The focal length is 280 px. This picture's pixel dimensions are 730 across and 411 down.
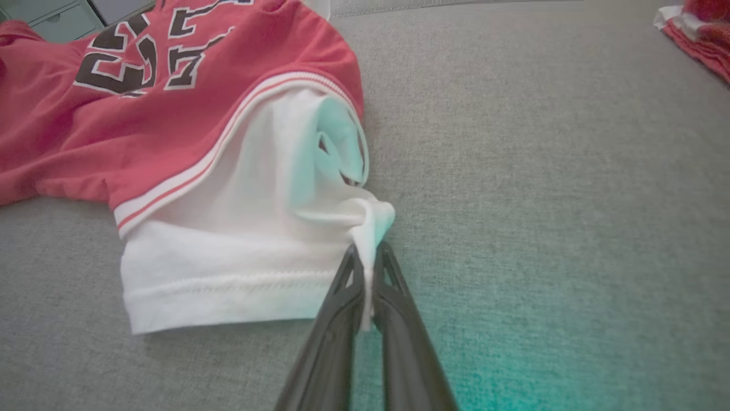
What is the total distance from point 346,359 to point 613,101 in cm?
18.6

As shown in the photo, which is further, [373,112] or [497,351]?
[373,112]

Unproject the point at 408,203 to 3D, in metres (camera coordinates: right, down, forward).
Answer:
(0.019, -0.011, 0.124)

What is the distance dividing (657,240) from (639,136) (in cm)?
5.9

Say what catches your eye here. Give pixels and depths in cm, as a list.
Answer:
- white sleeve [239, 240]: 11.2 cm

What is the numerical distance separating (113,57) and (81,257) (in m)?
0.16

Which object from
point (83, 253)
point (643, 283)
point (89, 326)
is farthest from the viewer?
point (83, 253)

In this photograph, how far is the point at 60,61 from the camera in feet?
0.64

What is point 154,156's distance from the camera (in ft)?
0.49

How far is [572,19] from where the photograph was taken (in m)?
0.21

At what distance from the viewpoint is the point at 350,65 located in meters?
0.14

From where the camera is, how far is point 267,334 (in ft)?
0.34

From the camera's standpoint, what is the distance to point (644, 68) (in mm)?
160

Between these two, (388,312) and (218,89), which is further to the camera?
(218,89)

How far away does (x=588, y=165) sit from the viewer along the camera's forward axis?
0.12 metres

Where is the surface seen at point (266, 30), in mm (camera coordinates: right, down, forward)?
(-54, -106, 148)

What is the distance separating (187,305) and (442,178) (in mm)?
118

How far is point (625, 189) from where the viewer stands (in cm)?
11.4
